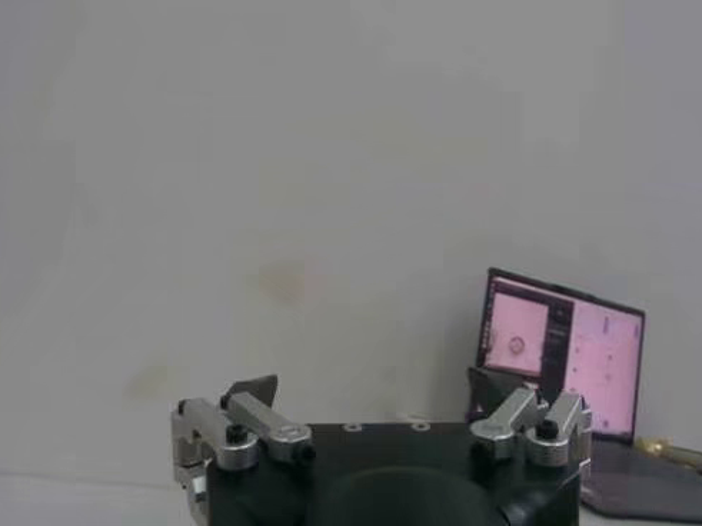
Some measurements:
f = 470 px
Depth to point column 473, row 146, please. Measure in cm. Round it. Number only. 83
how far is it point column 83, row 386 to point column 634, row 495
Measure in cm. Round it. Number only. 71
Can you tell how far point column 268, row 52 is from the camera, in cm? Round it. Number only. 72
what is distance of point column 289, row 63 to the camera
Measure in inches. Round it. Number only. 29
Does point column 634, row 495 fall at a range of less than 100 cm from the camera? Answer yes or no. yes
